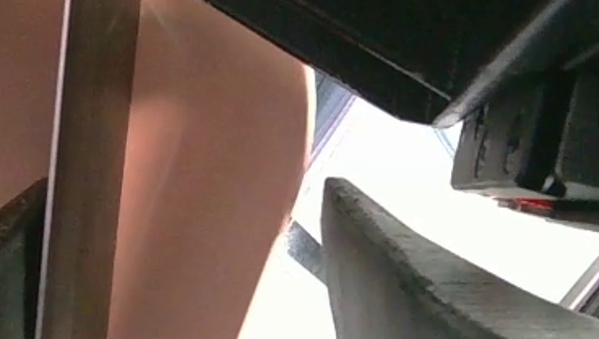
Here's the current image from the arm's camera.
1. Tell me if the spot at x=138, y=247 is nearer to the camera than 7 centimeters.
no
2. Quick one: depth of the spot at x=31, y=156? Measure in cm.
14.5 centimeters
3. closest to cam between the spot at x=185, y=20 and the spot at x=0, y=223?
the spot at x=0, y=223
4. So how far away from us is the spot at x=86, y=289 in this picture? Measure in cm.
14.7 centimeters
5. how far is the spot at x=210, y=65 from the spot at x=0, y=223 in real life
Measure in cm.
6.9 centimeters
